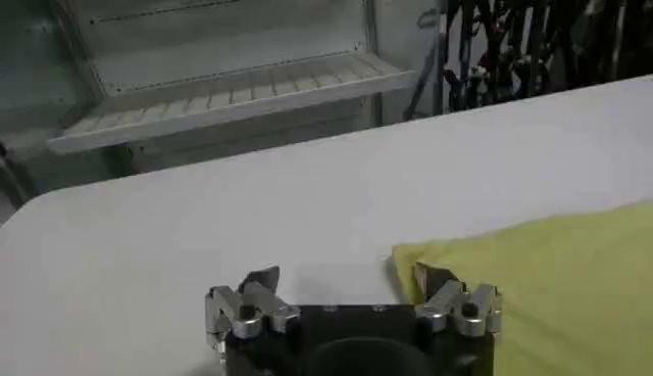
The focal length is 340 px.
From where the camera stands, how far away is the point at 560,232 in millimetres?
242

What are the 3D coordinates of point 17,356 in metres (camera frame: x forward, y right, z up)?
(0.209, -0.192, -0.102)

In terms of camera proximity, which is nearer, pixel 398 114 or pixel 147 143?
pixel 147 143

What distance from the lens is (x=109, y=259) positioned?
0.280 metres

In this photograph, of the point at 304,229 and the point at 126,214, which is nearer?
the point at 304,229

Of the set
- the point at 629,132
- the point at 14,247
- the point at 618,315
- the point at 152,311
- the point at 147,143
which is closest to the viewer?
the point at 618,315

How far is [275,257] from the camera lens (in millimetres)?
257

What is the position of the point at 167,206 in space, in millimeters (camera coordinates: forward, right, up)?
(341, -162, -15)

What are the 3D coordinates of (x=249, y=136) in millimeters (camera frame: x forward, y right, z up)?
(1216, -282, 201)

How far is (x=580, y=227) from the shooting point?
244 millimetres

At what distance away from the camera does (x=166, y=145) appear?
1.168 meters

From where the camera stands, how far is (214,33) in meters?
1.058

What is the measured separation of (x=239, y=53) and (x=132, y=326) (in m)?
1.050

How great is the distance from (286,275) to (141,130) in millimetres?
737

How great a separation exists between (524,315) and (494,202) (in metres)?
0.114

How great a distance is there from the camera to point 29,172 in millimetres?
716

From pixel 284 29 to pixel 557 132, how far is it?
945 mm

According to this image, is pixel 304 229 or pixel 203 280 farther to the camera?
pixel 304 229

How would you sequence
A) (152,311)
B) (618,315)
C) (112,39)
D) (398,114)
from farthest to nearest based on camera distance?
1. (398,114)
2. (112,39)
3. (152,311)
4. (618,315)

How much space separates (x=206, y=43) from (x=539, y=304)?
3.758 feet

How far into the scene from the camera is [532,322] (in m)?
0.186

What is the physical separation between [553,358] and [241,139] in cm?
116.3

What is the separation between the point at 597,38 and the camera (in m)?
1.163
